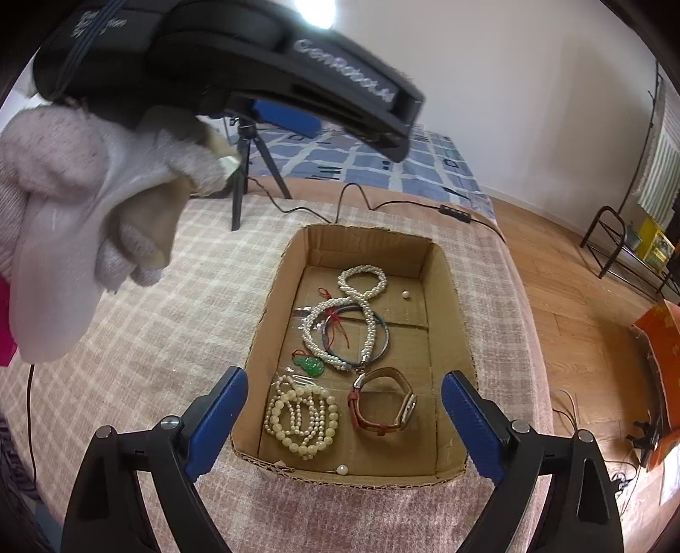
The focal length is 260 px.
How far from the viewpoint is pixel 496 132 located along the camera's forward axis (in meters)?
1.196

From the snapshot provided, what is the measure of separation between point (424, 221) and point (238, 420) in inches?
17.11

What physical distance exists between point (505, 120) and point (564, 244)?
0.830 meters

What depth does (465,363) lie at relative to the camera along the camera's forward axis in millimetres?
195

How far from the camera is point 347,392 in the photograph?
8.78 inches

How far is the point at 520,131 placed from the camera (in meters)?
1.126

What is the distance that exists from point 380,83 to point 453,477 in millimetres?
210

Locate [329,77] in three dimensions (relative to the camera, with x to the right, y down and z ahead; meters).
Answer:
(-0.003, -0.061, 0.064)

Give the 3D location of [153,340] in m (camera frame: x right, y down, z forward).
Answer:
(-0.220, 0.071, 0.246)

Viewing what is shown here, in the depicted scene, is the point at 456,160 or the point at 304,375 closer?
the point at 304,375

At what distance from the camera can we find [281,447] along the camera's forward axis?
0.181m

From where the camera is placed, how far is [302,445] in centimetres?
17.9

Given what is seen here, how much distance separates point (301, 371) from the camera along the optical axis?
0.238 m

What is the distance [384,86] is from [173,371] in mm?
295

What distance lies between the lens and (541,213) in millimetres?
1406

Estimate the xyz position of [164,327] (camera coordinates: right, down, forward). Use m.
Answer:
(-0.211, 0.057, 0.262)

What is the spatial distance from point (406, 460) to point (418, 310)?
171 mm

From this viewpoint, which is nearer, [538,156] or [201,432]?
[201,432]

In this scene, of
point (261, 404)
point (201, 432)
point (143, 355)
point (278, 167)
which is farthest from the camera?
point (278, 167)

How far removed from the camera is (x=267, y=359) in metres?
0.217

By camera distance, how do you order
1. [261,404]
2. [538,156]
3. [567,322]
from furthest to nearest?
[538,156]
[567,322]
[261,404]

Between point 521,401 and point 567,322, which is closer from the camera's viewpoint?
point 521,401
